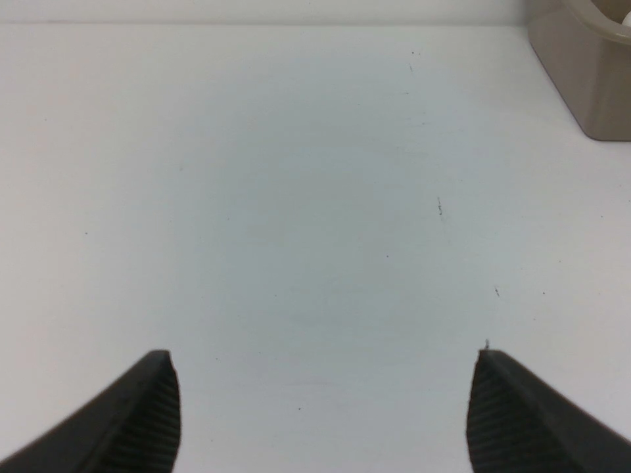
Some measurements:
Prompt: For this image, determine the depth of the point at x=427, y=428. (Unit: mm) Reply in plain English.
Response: Approximately 254 mm.

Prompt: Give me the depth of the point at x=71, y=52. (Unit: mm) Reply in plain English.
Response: It's 498 mm away.

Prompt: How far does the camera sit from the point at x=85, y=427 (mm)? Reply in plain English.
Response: About 85 mm from the camera.

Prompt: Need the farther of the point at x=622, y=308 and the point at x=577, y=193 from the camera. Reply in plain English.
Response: I'd go with the point at x=577, y=193.

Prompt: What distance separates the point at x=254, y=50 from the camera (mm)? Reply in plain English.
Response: Looks like 508 mm.

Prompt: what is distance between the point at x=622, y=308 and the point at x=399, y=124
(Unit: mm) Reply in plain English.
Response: Roughly 196 mm.

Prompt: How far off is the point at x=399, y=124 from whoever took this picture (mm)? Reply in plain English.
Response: It's 429 mm away.

